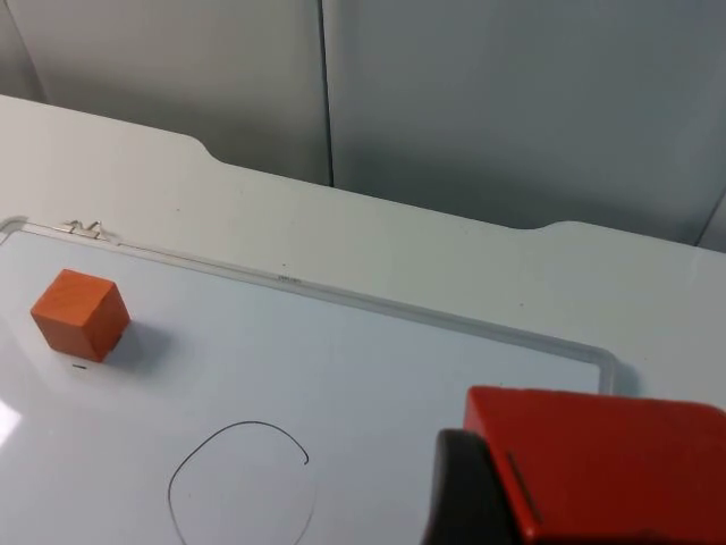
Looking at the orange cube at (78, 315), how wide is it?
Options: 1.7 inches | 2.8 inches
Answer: 2.8 inches
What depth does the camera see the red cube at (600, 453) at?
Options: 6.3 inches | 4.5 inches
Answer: 4.5 inches
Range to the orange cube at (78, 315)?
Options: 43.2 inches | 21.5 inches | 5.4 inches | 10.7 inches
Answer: 21.5 inches
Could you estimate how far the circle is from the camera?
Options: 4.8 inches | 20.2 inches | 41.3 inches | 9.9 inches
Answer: 20.2 inches
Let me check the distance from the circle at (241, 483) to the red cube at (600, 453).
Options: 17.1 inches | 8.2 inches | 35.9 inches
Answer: 17.1 inches
